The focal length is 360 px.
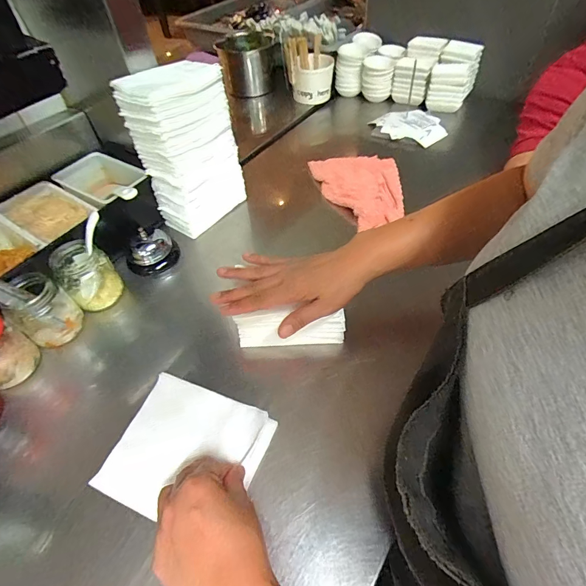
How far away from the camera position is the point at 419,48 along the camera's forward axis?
32.33 inches

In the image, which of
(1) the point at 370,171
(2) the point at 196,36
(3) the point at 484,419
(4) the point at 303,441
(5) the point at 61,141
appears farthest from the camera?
(2) the point at 196,36

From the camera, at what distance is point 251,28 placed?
0.952 meters

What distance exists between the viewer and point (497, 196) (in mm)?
388

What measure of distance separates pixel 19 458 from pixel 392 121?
865 mm

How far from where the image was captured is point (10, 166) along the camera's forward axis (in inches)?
22.27

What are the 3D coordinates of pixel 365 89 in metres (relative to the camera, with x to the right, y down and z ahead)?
(0.173, -0.491, 0.871)

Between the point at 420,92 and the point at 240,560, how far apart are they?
0.941 metres

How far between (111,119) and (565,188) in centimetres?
65.9

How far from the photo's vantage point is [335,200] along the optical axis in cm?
63.7

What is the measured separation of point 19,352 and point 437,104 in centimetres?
91.0

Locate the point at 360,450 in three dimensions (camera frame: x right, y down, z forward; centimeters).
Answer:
(6.9, 16.2, 37.3)

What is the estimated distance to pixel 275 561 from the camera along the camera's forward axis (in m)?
0.318

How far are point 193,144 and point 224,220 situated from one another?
147 millimetres

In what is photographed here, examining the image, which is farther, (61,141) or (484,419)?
(61,141)

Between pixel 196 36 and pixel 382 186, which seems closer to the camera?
pixel 382 186

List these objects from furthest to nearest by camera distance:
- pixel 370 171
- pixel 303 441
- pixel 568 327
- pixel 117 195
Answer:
1. pixel 370 171
2. pixel 117 195
3. pixel 303 441
4. pixel 568 327

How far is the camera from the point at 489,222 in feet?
1.294

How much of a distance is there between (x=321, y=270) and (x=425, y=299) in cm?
23.0

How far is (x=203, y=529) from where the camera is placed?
25.4cm

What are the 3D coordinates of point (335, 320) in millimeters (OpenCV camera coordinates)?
(52, 33, 435)

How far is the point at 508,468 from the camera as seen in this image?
0.172m

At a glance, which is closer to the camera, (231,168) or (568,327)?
(568,327)
